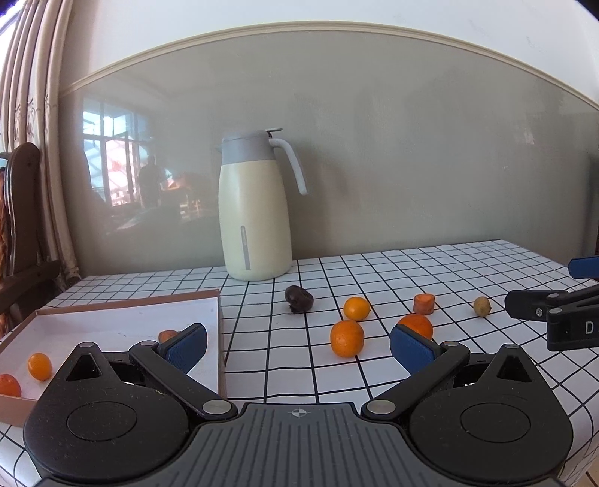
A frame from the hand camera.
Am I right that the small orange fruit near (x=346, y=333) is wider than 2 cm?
yes
